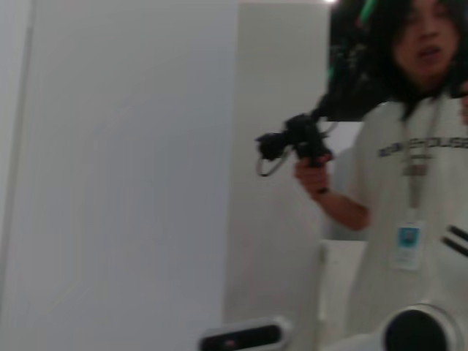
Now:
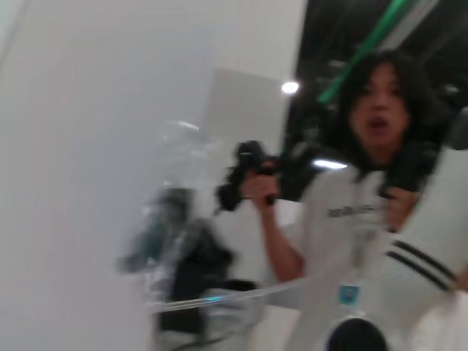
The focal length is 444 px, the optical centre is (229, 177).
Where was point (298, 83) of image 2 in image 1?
out of view
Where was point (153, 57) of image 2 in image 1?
[168, 30]
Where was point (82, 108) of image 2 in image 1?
[109, 101]
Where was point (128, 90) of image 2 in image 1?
[149, 72]
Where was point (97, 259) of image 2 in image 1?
[152, 247]
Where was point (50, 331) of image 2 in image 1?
[123, 320]
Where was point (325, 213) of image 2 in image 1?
[375, 153]
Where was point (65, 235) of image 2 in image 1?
[118, 229]
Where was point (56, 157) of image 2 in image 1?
[94, 155]
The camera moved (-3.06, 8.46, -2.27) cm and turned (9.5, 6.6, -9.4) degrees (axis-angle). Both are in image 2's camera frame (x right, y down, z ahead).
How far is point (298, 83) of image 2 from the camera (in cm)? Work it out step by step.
In image 1: out of view, so can't triangulate
Estimated depth ≈ 549.3 cm
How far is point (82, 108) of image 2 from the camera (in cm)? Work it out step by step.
In image 1: (109, 101)
Lens distortion: small
Without the rotation = (109, 101) rotated by (-9.5, -6.6, 9.4) degrees = (63, 151)
Parallax in y = 151 − 108 = 43 px
Pixels from centre = 151 − 177 = -26 px
Depth = (focal length × move down − pixels from centre × move ahead) ÷ parallax = (444 × 8.46 − (-26) × (-2.27)) ÷ 43 = (3756.24 − 59.02) ÷ 43 = 3697.22 ÷ 43 = 86.0 cm
